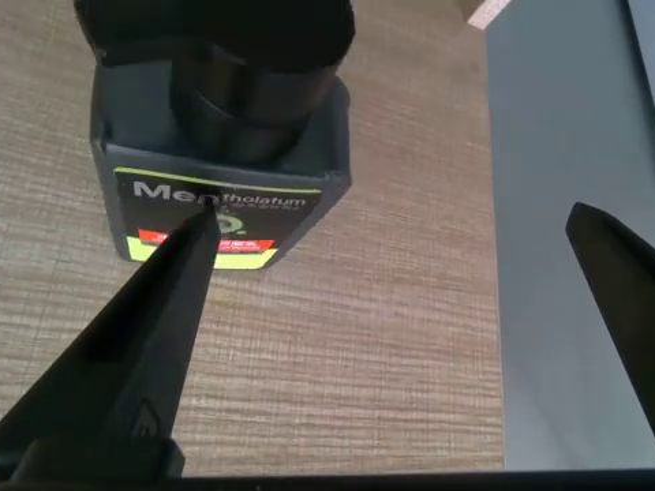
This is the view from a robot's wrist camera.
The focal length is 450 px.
[request] Compared with point x=26, y=268, is point x=341, y=231 closer to the camera?
[reply] No
[request] How far into the scene is point x=625, y=64, counting from the camera? In inches, please. A rough figure will do. Leave out the unit.
[reply] 72
[request] What is the distance between the camera and point x=113, y=192? In inches, please. A rough figure will do. Leave out the unit.
[reply] 4
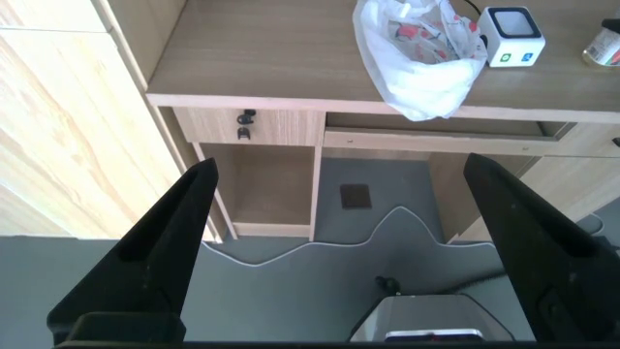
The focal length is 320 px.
[request] Compared with point x=108, y=184, is point x=434, y=187 closer to the camera?
[reply] No
[request] How far into the scene is point x=127, y=99, counting from the camera? In inches, please. A rough figure will do. Leave out the unit.
[reply] 22
[request] What is the distance between the camera and point x=336, y=257? In inches, please. A rough figure will do. Leave out the unit.
[reply] 45
